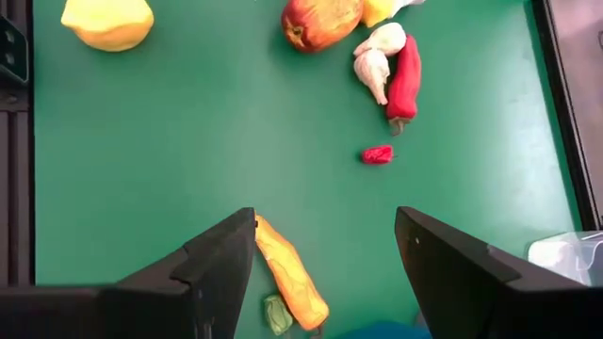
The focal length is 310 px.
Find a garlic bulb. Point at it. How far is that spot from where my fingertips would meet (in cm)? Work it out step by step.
Where the fingertips would meet: at (328, 220), depth ≈ 10.9 cm
Garlic bulb: at (371, 66), depth ≈ 36.0 cm
Ahead = object depth − fingertip depth = 36.0 − 10.9 = 25.1 cm
Right of the fingertips ≈ 7.6 cm
Down from the fingertips ≈ -13.9 cm
Distance = √(ahead² + right² + down²) = √(25.1² + 7.6² + (-13.9)²) = 29.7 cm
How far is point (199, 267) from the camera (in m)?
0.064
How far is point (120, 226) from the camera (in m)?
0.275
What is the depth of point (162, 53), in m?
0.314
